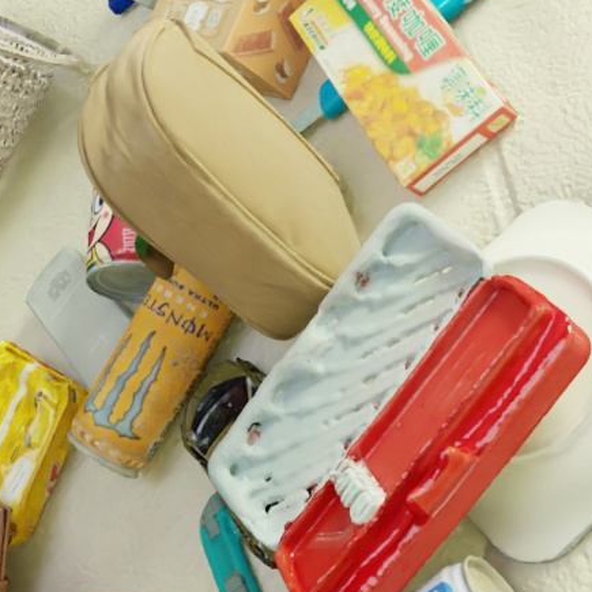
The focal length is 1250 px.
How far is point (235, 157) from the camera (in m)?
0.699
